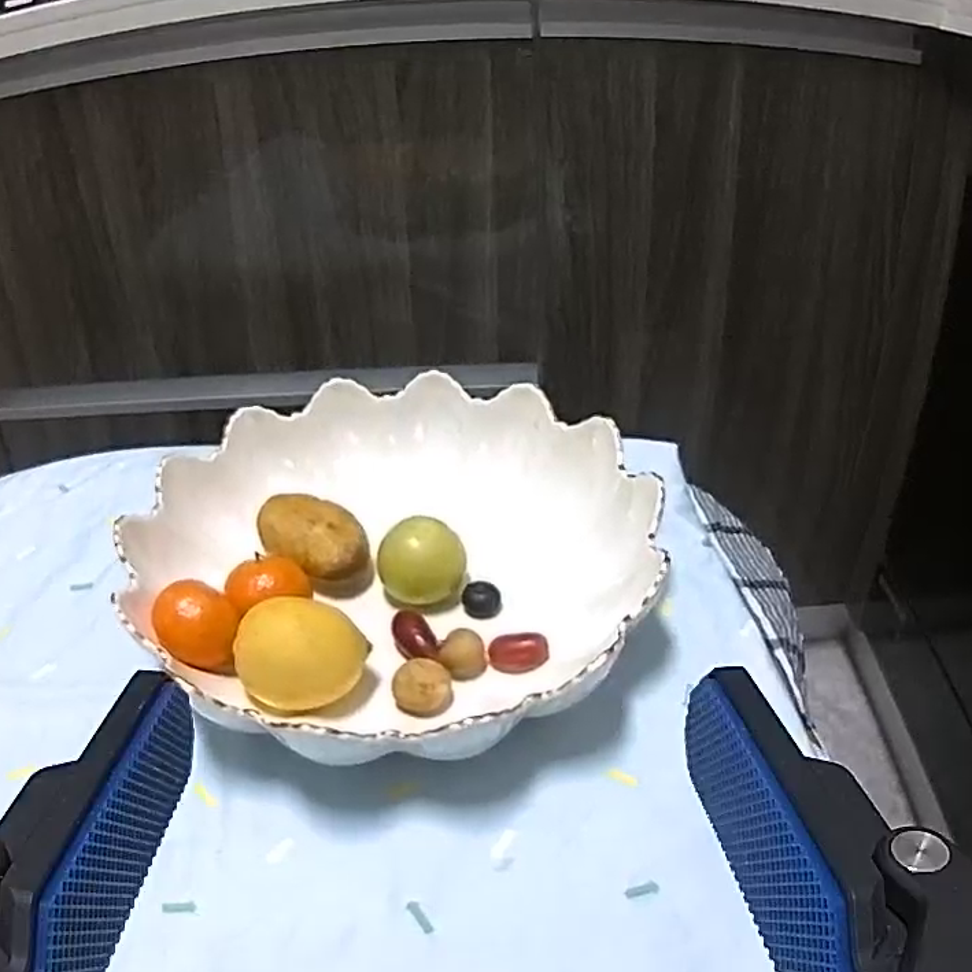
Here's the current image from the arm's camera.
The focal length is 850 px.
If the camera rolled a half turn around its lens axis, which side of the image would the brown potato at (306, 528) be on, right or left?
right
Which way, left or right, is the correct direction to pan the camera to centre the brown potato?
left
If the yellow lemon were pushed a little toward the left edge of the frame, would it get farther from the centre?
yes
